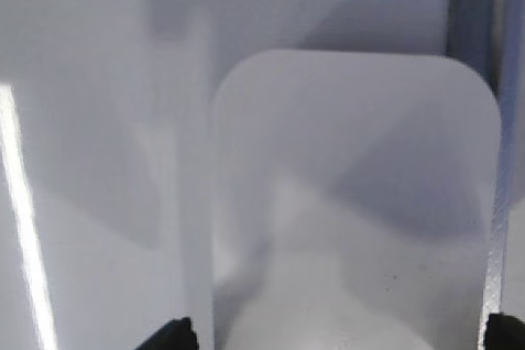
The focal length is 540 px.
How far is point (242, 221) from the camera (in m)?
0.126
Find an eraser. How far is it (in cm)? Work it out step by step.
Pixel: (351, 214)
Endpoints: (213, 285), (482, 287)
Size in pixels = √((482 - 213)² + (287 - 285)²) = 269 px
Physical size ≈ 6.5 cm
Depth = focal length × physical size / size in pixels = 540 × 6.5 / 269 = 13.0 cm
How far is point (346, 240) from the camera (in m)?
0.126
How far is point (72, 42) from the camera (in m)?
0.146
